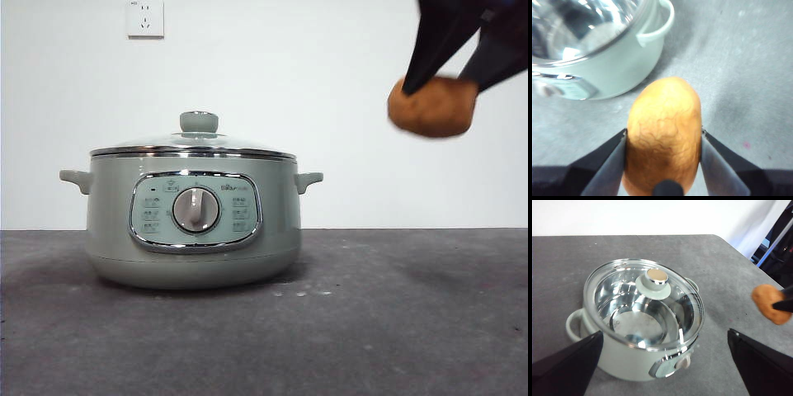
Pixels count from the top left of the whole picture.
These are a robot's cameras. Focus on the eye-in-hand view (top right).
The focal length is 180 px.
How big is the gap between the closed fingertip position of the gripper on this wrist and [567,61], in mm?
178

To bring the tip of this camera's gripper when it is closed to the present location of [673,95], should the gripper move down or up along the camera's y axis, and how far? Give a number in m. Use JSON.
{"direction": "up", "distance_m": 0.031}

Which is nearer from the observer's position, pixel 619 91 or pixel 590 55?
pixel 590 55

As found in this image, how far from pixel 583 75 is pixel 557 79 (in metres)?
0.034

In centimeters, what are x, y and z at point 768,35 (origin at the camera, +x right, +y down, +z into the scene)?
(20.0, -12.0, 35.9)

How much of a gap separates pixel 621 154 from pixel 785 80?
1.070 ft

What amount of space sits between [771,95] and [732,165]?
0.278 metres

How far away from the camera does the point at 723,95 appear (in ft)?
1.077

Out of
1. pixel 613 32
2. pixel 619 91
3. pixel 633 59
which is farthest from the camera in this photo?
pixel 613 32

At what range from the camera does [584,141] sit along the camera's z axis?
1.082ft

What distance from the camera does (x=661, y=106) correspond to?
102 millimetres

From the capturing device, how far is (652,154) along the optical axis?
0.098m

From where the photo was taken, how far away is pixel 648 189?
0.329ft

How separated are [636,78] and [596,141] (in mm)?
133

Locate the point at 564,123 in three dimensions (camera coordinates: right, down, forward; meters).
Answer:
(-0.190, 0.050, 0.346)

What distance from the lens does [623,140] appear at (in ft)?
0.359

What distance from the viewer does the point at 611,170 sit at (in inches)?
3.67

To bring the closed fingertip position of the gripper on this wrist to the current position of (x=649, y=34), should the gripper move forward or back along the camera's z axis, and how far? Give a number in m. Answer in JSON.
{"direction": "forward", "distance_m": 0.124}

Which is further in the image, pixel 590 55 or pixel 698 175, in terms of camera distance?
pixel 698 175

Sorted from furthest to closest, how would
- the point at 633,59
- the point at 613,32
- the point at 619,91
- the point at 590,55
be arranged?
the point at 613,32
the point at 619,91
the point at 633,59
the point at 590,55

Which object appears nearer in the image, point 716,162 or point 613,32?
point 716,162

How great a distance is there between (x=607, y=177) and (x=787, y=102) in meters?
0.321

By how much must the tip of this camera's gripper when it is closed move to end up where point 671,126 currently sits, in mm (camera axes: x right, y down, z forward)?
(2, -14, -24)

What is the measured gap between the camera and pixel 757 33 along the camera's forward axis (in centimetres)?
36.3

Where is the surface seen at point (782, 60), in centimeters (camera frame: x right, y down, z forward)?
(21.3, -6.7, 33.7)

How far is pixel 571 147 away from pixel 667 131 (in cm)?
29.4

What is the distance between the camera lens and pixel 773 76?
329 millimetres
